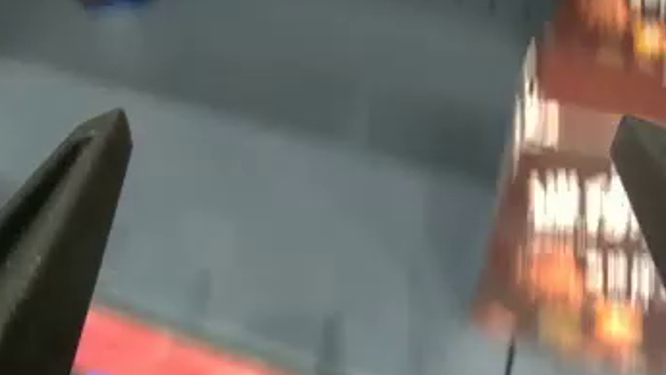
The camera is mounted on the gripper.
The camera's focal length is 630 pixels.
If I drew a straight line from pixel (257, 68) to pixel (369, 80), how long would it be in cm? 7.8 cm.
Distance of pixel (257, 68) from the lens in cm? 43.4 cm.
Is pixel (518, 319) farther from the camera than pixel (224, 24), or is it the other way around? Pixel (224, 24).
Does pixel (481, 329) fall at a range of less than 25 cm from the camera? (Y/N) N.
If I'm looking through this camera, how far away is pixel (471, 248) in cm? 35.6 cm.
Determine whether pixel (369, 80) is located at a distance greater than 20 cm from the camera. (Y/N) Y.
